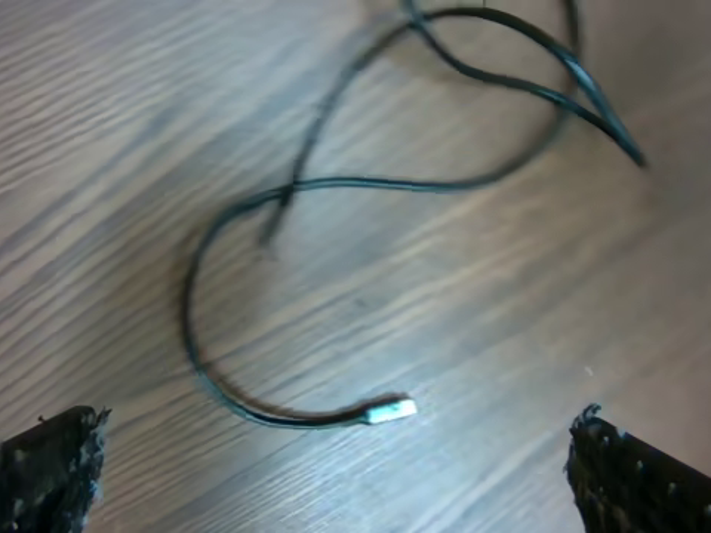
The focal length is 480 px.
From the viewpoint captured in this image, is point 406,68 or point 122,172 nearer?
point 122,172

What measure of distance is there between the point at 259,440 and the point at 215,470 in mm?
30

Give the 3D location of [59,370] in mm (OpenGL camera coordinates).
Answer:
(-155, -55, -246)

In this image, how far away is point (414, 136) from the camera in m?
0.267

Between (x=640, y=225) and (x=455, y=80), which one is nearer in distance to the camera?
(x=455, y=80)

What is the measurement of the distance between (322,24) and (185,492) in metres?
0.268

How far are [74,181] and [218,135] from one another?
74 millimetres

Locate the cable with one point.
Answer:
(188, 290)

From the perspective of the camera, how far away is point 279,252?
0.261 metres

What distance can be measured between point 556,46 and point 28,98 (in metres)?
0.279

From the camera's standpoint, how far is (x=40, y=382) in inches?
9.66

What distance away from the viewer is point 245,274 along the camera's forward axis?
25.9 cm

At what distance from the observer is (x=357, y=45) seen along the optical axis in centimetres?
25.3

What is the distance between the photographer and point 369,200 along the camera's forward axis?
0.878ft

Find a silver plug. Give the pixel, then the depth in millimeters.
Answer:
[393,410], 291 millimeters

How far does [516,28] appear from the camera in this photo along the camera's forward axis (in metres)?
0.270

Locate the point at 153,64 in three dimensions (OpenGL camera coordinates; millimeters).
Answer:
(-100, 99, -233)

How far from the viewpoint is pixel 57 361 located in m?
0.245

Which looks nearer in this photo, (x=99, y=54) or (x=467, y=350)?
(x=99, y=54)
